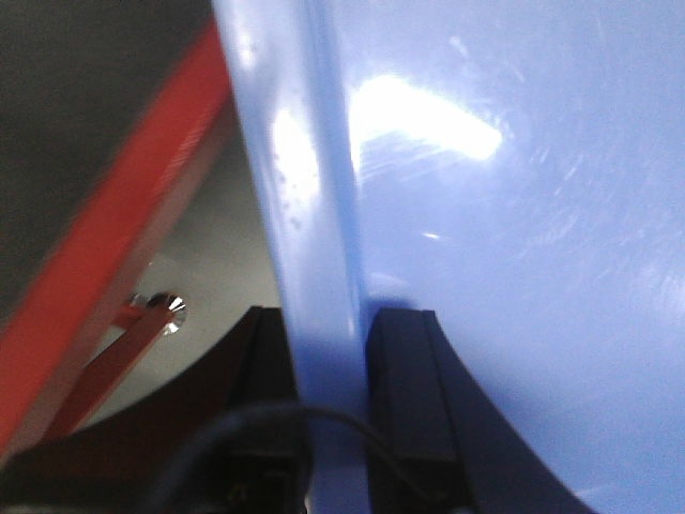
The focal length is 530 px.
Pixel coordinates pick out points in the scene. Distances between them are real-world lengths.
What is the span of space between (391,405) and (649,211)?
0.09 meters

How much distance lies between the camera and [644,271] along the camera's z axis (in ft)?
0.42

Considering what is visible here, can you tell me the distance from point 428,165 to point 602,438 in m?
0.09

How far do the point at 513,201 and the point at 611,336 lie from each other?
0.04 meters

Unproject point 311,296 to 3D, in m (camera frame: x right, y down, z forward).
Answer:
(-0.003, 0.011, 0.095)

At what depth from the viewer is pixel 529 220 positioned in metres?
0.12

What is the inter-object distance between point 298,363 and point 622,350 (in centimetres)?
8.8

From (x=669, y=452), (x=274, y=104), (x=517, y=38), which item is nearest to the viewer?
(x=274, y=104)

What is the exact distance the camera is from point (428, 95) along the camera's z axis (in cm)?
11.5

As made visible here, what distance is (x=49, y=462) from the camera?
0.06 meters

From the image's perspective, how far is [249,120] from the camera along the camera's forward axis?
0.09m

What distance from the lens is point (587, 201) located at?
0.12 metres

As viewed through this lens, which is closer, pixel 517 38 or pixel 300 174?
pixel 300 174

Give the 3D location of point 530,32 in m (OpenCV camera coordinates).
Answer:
(0.043, -0.043, 0.115)

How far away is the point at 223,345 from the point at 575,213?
84mm

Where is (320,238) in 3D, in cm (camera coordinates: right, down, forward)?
(-0.2, 0.1, 9.4)

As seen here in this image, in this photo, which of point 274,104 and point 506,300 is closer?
point 274,104

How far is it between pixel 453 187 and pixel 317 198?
4.0cm

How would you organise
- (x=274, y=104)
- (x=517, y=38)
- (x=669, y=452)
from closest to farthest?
(x=274, y=104), (x=517, y=38), (x=669, y=452)

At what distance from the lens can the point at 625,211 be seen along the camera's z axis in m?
0.12

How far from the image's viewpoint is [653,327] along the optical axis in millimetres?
133

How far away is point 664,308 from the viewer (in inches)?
5.19

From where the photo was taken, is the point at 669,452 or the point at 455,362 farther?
the point at 669,452
